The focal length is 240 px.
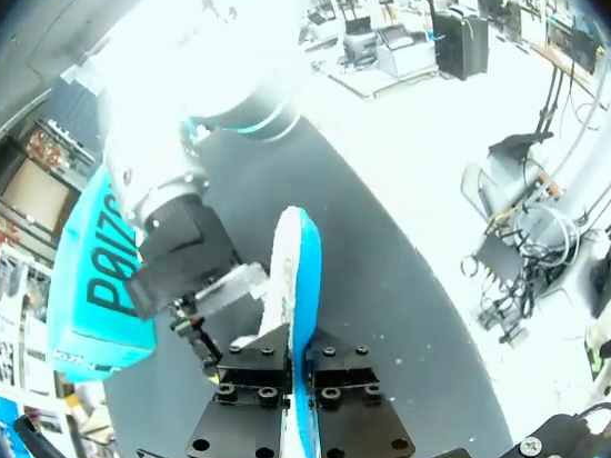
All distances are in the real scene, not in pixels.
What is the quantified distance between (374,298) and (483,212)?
33.78 inches

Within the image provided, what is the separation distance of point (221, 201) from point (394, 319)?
0.304 m

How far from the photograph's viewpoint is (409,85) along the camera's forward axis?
4.747ft

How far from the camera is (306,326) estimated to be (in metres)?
0.100

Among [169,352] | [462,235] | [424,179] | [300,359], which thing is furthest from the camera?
[424,179]

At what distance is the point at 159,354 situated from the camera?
0.277 meters

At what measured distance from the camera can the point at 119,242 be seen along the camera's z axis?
32.4 centimetres

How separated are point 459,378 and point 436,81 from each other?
2.020 m

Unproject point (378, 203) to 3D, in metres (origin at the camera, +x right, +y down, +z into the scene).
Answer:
(0.083, -0.029, 0.259)

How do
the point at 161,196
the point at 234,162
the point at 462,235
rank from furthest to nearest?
the point at 462,235 → the point at 234,162 → the point at 161,196

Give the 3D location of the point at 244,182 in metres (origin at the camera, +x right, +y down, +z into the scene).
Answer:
(-0.096, -0.074, 0.360)

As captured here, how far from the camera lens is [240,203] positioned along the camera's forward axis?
34.2cm

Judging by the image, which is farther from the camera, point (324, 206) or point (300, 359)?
point (324, 206)

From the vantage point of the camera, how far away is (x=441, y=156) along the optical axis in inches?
42.67

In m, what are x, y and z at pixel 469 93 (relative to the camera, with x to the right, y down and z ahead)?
(1.223, -1.042, 1.222)

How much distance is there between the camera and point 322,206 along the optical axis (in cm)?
28.4

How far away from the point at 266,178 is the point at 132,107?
22.5 cm

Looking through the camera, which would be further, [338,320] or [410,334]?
[338,320]

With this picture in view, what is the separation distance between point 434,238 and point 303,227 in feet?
2.936

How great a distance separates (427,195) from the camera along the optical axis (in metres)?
1.018

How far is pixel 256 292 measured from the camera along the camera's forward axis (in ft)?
0.582

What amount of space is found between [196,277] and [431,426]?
240mm

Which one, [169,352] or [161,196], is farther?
[169,352]
